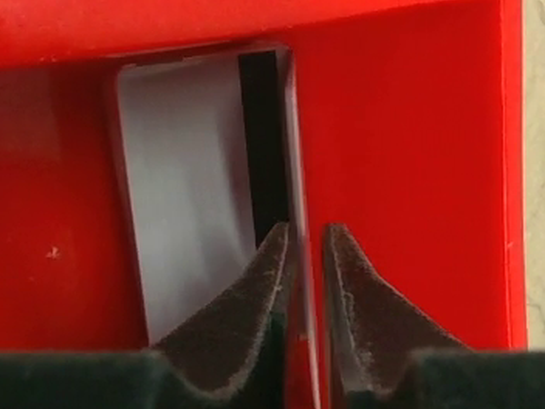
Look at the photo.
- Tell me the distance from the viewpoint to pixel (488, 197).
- Approximately 162 millimeters
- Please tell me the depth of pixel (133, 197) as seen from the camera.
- Approximately 170 millimeters
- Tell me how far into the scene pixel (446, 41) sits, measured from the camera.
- Approximately 156 millimeters
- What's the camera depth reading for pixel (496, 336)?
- Approximately 172 millimeters
